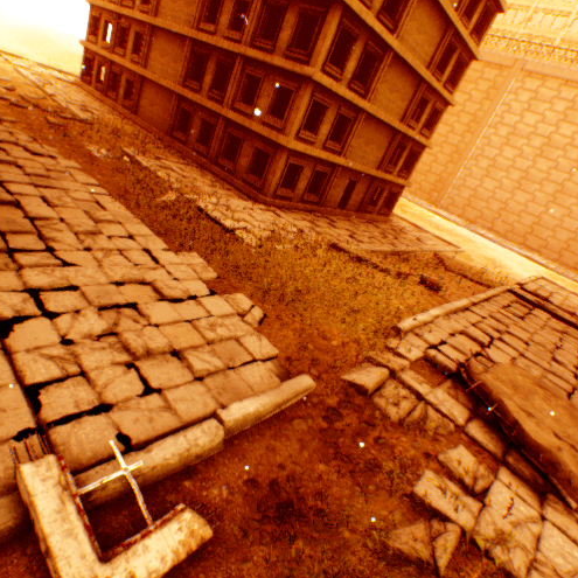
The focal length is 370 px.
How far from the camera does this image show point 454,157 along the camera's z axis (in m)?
51.1

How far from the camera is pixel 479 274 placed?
2462cm

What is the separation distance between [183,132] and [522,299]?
23460mm

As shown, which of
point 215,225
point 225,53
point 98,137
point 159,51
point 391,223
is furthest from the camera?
point 391,223

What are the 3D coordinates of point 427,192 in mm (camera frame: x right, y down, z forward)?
(19290, -13511, 53578)

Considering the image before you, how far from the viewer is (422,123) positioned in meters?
27.2

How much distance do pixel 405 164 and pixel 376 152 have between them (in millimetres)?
6099

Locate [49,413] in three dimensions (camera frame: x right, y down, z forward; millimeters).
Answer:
(-3385, 1765, 5078)

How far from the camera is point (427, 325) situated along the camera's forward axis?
466 inches

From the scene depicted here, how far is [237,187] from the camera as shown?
20.7 m

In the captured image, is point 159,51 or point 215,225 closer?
point 215,225

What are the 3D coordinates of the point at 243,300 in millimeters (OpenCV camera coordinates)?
(-1272, 328, 10202)

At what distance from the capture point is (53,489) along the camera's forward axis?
3.83 meters

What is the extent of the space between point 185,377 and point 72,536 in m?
3.23

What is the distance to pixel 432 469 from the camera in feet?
21.0

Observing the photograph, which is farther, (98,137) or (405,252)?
(405,252)

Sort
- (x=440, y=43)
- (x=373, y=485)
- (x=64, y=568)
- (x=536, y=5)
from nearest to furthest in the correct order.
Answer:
1. (x=64, y=568)
2. (x=373, y=485)
3. (x=440, y=43)
4. (x=536, y=5)

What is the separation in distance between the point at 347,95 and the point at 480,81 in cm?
3940

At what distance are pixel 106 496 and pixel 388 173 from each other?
1079 inches

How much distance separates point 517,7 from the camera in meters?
53.6

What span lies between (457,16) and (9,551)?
1166 inches

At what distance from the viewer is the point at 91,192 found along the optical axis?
42.0 ft

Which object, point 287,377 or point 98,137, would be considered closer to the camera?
point 287,377
